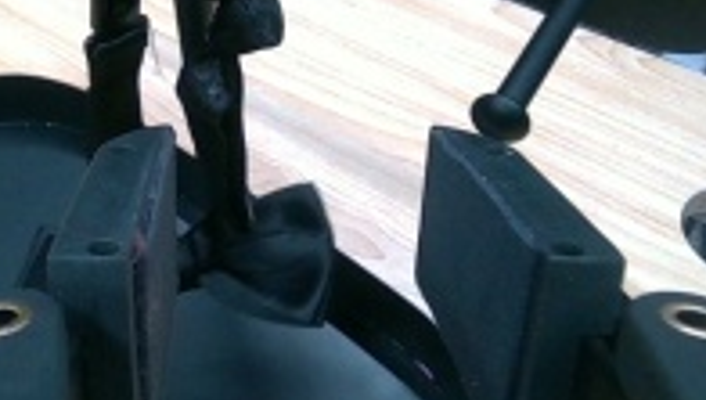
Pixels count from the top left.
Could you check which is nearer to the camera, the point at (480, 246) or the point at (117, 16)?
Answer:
point at (480, 246)
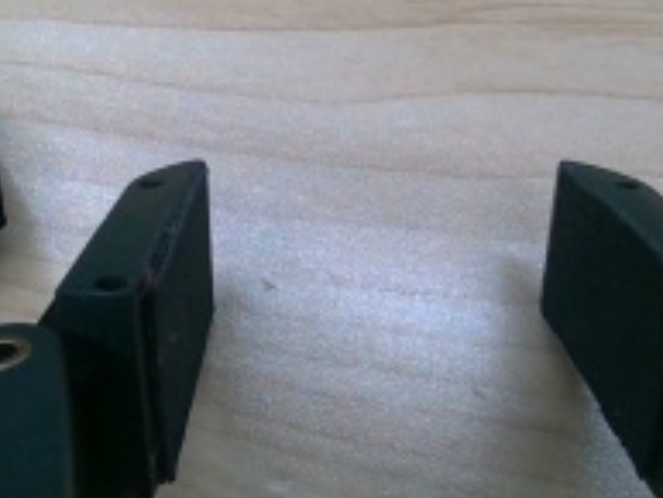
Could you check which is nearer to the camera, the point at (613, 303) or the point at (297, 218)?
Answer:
point at (613, 303)
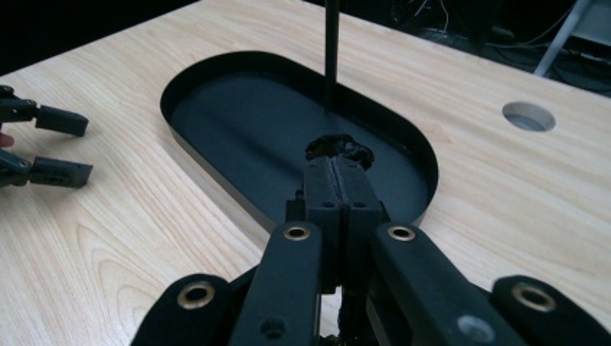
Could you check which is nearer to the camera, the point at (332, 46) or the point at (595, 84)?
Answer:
point at (332, 46)
